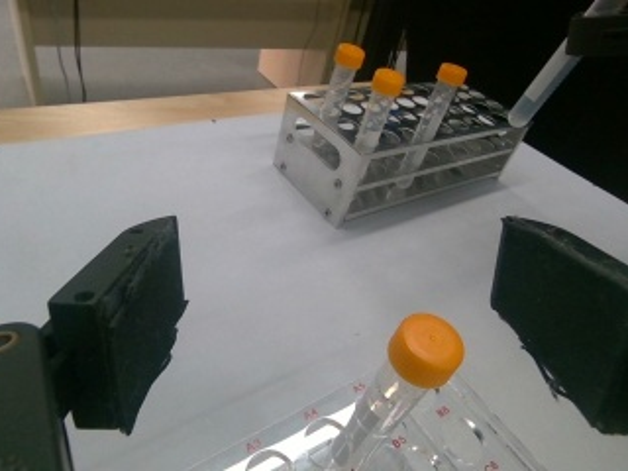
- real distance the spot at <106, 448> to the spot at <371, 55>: 156.6 centimetres
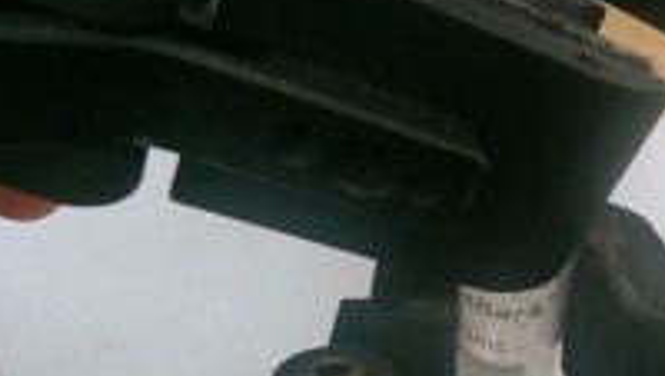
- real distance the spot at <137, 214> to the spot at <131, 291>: 4.5 centimetres
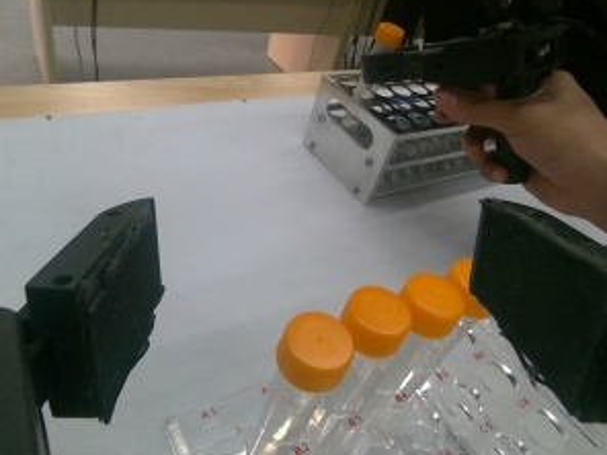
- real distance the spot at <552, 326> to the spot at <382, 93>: 34.8 centimetres
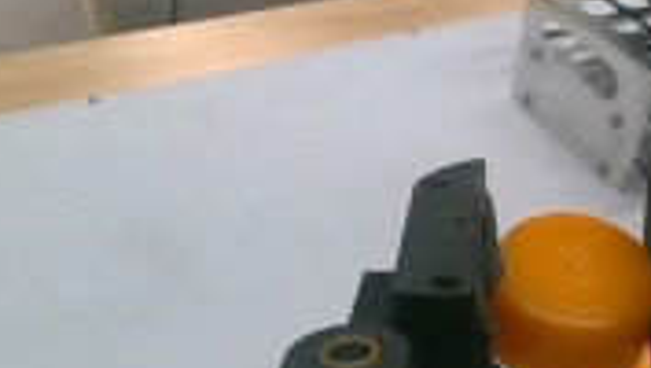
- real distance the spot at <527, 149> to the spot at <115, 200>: 21.2 centimetres
